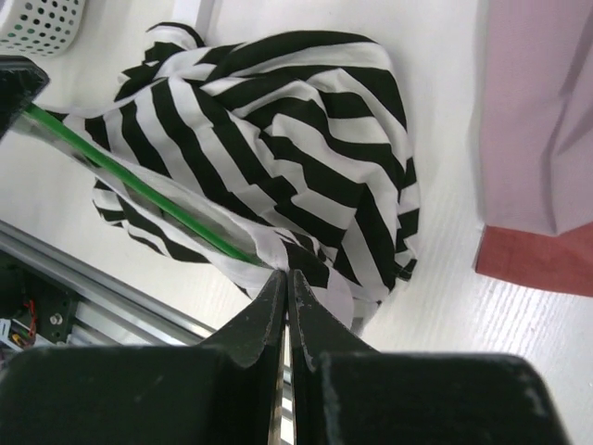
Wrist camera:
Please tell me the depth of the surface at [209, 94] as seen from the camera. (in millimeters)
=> 298 millimeters
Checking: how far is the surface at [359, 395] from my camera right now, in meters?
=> 0.032 meters
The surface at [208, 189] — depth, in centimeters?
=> 30.8 centimeters
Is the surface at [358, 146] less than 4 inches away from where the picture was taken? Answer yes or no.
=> no
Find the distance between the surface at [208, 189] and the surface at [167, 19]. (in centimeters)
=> 20.2 centimeters
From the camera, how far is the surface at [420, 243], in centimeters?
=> 29.4 centimeters
